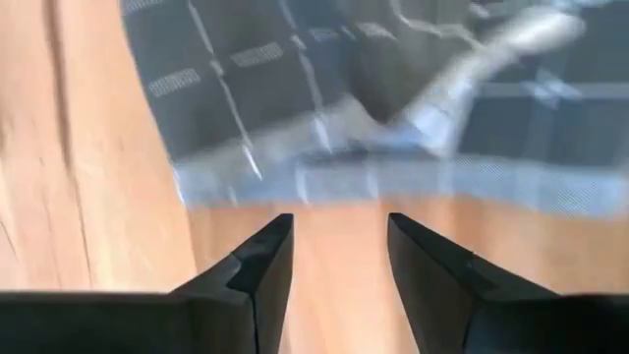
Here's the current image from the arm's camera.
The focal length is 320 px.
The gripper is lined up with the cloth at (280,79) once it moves 2.5 cm left and 4.7 cm up.
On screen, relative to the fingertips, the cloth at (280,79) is higher.
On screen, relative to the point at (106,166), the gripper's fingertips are lower.
